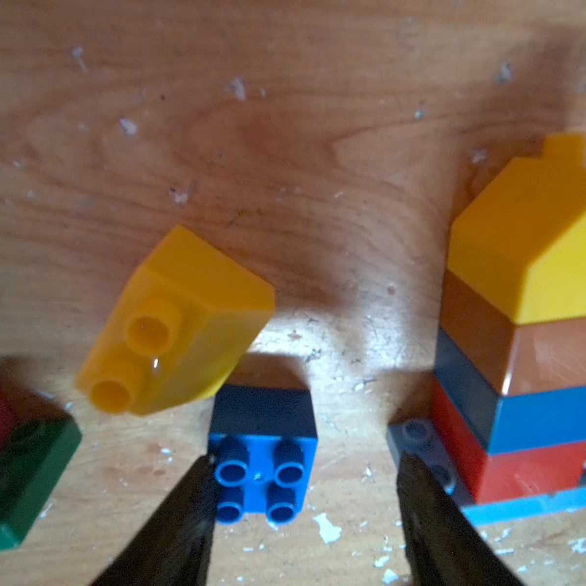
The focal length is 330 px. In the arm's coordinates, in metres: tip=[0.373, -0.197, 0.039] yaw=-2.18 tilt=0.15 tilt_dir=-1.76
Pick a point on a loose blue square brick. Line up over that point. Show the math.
Loose blue square brick: pixel (264, 456)
Spot straight below the gripper: (302, 469)
Error right in the picture ~ -0.012 m
Error up in the picture ~ 0.003 m
Picture right, in the arm's axes = (cos(yaw), sin(yaw)) = (cos(-2.18), sin(-2.18)) = (-0.572, -0.820)
Picture up, in the arm's axes = (-sin(yaw), cos(yaw)) = (0.820, -0.572)
Move = error right * picture right + error up * picture up = -0.012 * (-0.572, -0.820) + 0.003 * (0.820, -0.572) = (0.009, 0.008) m
Goal = tip + move = (0.373, -0.197) + (0.009, 0.008) = (0.382, -0.189) m
Distance to move = sqrt(0.009**2 + 0.008**2) = 0.012 m
Lined up already (within 0.02 m)? 0.012 < 0.02, so yes
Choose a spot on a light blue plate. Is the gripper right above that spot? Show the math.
Light blue plate: pixel (547, 502)
Spot straight below the gripper: (302, 469)
Error right in the picture ~ 0.072 m
Error up in the picture ~ -0.013 m
Picture right, in the arm's axes = (cos(yaw), sin(yaw)) = (cos(-2.18), sin(-2.18)) = (-0.572, -0.820)
Picture up, in the arm's axes = (-sin(yaw), cos(yaw)) = (0.820, -0.572)
Move = error right * picture right + error up * picture up = 0.072 * (-0.572, -0.820) + (-0.013) * (0.820, -0.572) = (-0.052, -0.052) m
Goal = tip + move = (0.373, -0.197) + (-0.052, -0.052) = (0.321, -0.249) m
Distance to move = sqrt((-0.052)**2 + (-0.052)**2) = 0.074 m
Lined up (within 0.02 m)? 0.074 >= 0.02, so no
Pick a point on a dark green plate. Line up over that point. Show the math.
Dark green plate: pixel (13, 496)
Spot straight below the gripper: (302, 469)
Error right in the picture ~ -0.074 m
Error up in the picture ~ 0.005 m (as if seen from straight overhead; perspective puts the point's pixel below the landing spot)
Picture right, in the arm's axes = (cos(yaw), sin(yaw)) = (cos(-2.18), sin(-2.18)) = (-0.572, -0.820)
Picture up, in the arm's axes = (-sin(yaw), cos(yaw)) = (0.820, -0.572)
Move = error right * picture right + error up * picture up = -0.074 * (-0.572, -0.820) + 0.005 * (0.820, -0.572) = (0.046, 0.058) m
Goal = tip + move = (0.373, -0.197) + (0.046, 0.058) = (0.419, -0.139) m
Distance to move = sqrt(0.046**2 + 0.058**2) = 0.074 m
Lined up already (within 0.02 m)? 0.074 >= 0.02, so no
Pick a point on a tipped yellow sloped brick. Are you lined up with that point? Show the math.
Tipped yellow sloped brick: pixel (179, 314)
Spot straight below the gripper: (302, 469)
Error right in the picture ~ -0.026 m
Error up in the picture ~ 0.054 m
Picture right, in the arm's axes = (cos(yaw), sin(yaw)) = (cos(-2.18), sin(-2.18)) = (-0.572, -0.820)
Picture up, in the arm's axes = (-sin(yaw), cos(yaw)) = (0.820, -0.572)
Move = error right * picture right + error up * picture up = -0.026 * (-0.572, -0.820) + 0.054 * (0.820, -0.572) = (0.059, -0.010) m
Goal = tip + move = (0.373, -0.197) + (0.059, -0.010) = (0.432, -0.207) m
Distance to move = sqrt(0.059**2 + (-0.010)**2) = 0.060 m
Lined up (within 0.02 m)? 0.060 >= 0.02, so no
